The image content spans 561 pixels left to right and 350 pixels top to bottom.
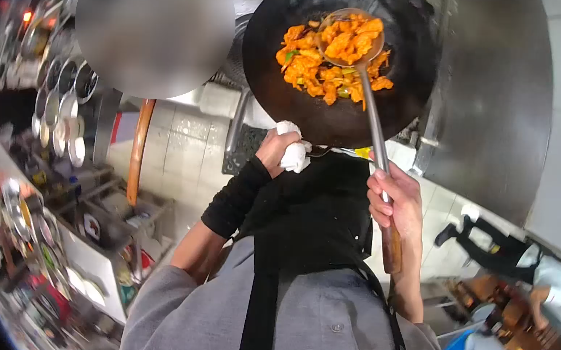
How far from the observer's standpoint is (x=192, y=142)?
1493 mm

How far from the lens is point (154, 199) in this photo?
141.1 centimetres

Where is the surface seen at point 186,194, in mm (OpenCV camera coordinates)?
(-714, 153, 1589)

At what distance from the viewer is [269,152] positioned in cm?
41.1

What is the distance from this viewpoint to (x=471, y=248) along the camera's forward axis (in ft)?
5.593

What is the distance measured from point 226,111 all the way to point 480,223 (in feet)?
7.747

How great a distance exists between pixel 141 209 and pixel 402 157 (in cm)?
159.6

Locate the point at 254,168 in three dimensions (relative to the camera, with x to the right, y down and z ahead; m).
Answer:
(-0.049, -0.012, 0.426)

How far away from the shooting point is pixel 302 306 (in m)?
0.218

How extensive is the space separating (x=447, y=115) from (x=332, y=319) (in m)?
0.791

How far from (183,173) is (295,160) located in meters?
1.366

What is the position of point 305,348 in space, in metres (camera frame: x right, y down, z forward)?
(0.016, 0.160, 0.158)

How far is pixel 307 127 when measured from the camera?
48.2 cm

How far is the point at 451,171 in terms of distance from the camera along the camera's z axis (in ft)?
2.238

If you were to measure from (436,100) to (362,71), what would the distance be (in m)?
0.443

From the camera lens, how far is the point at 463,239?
1617 millimetres

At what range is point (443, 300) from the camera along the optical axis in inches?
56.78
